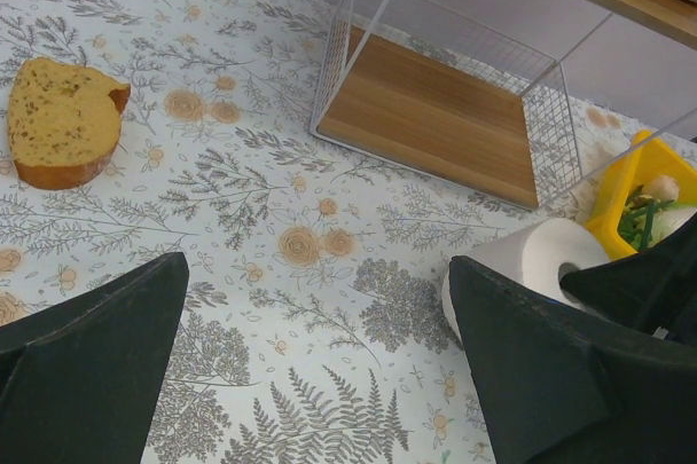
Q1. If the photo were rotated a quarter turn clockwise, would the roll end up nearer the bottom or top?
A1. bottom

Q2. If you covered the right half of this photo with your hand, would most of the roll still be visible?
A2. no

